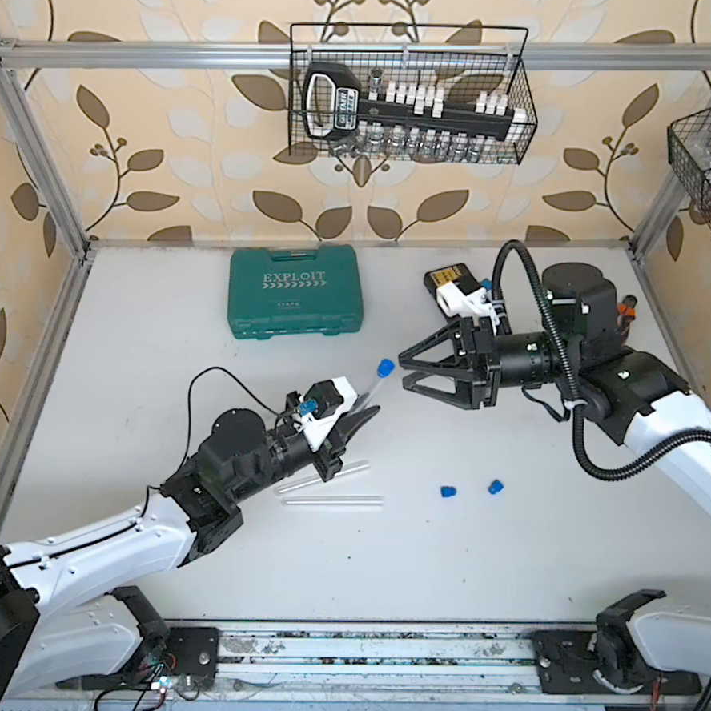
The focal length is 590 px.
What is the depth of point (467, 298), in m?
0.678
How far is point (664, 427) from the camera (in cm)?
51.4
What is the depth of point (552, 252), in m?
1.225
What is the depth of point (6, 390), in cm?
99.4
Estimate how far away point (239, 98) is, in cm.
100.8
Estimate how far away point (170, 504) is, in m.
0.604
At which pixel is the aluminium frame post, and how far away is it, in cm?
(26, 110), 102.0 cm
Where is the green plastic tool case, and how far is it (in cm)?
(275, 290), 108.9 cm
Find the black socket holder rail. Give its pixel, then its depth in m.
(333, 106), 0.864 m
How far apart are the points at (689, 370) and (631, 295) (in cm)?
16.9
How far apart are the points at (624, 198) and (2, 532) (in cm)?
124.8
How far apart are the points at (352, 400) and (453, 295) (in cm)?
17.1
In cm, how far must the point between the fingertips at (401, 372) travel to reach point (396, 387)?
3.3
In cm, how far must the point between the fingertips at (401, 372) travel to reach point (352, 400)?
6.7
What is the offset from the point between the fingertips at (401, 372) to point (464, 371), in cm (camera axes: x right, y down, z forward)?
5.5, -0.9, -6.6
